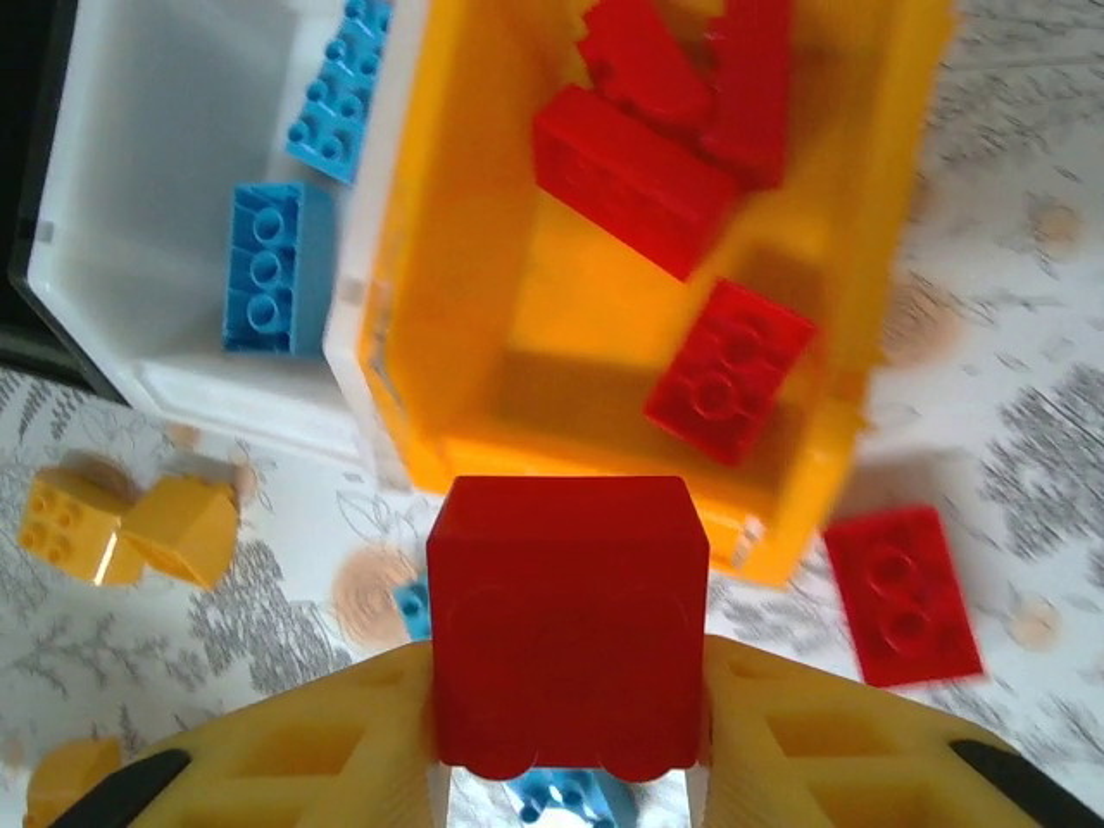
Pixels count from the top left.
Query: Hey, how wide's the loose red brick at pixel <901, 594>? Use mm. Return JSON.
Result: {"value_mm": 31}
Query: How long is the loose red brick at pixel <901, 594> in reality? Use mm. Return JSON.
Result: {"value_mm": 48}
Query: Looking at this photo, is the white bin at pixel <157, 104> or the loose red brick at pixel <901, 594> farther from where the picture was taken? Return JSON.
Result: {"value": "white bin"}
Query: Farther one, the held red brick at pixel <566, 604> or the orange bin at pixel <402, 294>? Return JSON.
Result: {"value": "orange bin"}
